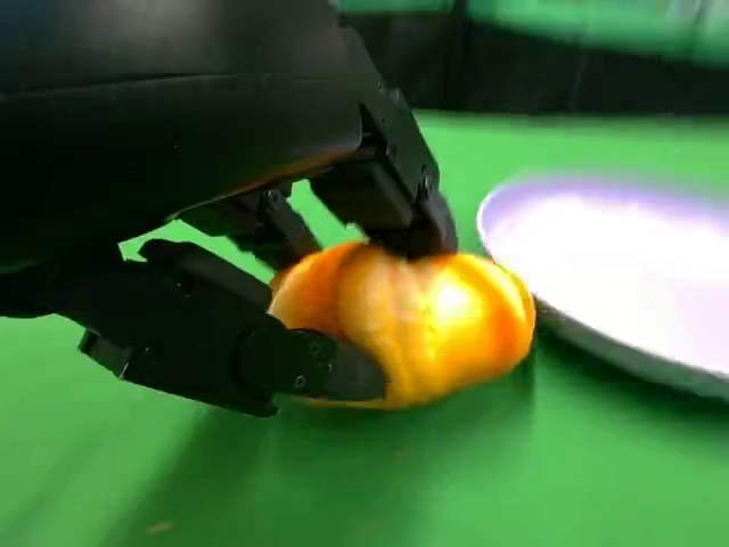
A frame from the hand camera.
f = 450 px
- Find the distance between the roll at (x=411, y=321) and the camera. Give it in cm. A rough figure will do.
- Approximately 13 centimeters.
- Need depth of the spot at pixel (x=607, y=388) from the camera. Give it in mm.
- Around 175 millimeters.
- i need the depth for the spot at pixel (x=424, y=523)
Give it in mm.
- I'd say 133 millimeters.
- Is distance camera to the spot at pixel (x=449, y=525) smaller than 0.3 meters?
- yes
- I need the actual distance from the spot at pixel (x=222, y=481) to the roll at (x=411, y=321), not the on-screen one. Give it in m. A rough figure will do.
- About 0.08 meters, straight-line.
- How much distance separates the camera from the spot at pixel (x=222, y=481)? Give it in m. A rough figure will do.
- About 0.14 meters.
